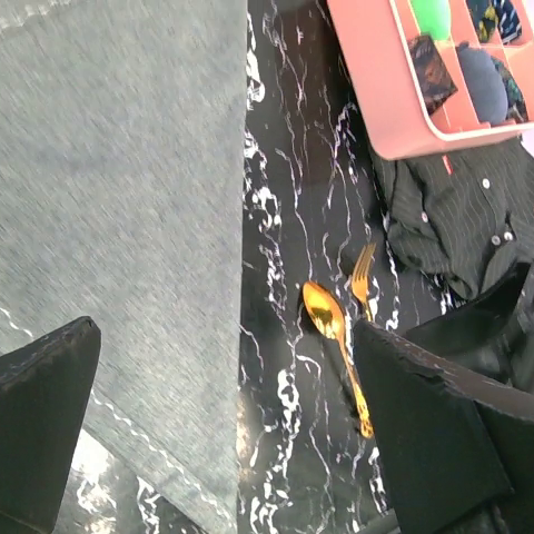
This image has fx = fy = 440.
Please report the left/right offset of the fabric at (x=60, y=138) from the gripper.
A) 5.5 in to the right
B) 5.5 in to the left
B
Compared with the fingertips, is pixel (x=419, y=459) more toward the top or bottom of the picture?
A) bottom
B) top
A
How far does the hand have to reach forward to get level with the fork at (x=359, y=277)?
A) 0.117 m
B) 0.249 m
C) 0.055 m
B
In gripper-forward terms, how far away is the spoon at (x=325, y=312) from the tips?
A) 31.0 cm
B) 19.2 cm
B
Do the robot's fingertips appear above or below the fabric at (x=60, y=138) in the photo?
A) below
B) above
A
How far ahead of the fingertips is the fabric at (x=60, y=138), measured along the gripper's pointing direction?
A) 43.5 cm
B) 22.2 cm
B
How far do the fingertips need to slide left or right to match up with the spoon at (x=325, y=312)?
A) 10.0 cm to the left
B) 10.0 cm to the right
B
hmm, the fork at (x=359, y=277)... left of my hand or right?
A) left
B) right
B
